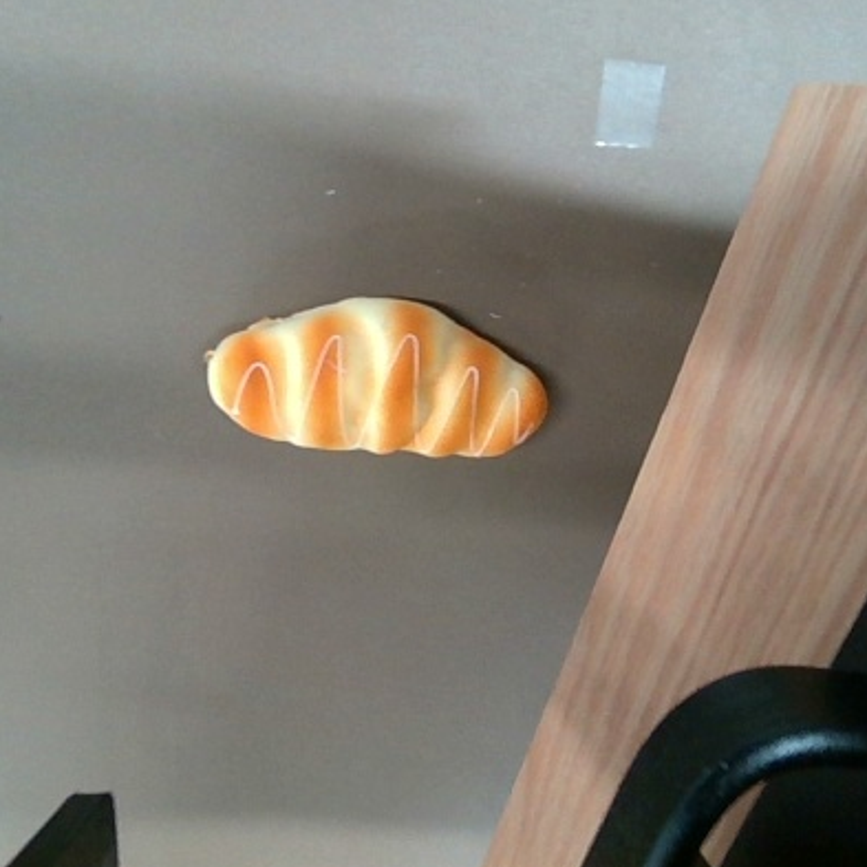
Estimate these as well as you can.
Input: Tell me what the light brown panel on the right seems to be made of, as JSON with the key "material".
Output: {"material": "wood or wood-grain laminate"}
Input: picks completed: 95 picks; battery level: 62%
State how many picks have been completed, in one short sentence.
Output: 95 picks have been completed.
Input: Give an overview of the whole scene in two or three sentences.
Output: An orange and cream bread-shaped item with thin white zigzag lines lies on a plain grey-brown surface. A light brown wood-grain panel runs diagonally along the right side, with a black curved part in the lower right corner and another dark piece at the lower left. A small translucent patch is stuck to the surface near the top.
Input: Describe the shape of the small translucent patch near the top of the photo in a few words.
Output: Roughly rectangular
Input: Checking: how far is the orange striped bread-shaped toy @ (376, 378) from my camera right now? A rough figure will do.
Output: About 32 cm
